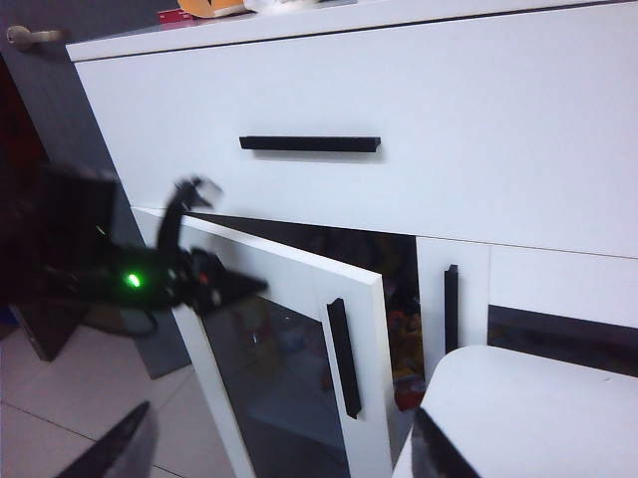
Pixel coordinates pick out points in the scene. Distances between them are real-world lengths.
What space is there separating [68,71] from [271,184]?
0.80 m

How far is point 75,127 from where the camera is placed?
3.586 ft

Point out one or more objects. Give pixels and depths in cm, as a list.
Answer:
- big white cabinet (449, 119): 37.1 cm

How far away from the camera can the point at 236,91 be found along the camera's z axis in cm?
44.7

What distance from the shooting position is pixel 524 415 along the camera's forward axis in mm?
381

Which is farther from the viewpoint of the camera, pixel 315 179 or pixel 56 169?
pixel 315 179

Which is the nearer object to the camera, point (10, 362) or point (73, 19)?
point (73, 19)

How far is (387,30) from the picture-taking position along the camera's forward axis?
35.7cm

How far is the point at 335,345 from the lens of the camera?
44.0 centimetres

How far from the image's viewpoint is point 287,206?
495 millimetres

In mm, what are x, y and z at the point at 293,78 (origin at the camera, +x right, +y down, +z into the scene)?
(-28, -145, 413)

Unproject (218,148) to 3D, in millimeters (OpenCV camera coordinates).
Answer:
(-116, -97, 496)

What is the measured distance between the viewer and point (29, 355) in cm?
184.6

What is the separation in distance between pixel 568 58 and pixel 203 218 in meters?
0.42

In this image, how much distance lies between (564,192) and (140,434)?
1.176 feet

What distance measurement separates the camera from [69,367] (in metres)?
1.74

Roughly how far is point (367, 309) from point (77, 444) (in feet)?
4.69

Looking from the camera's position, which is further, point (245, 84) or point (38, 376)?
point (38, 376)
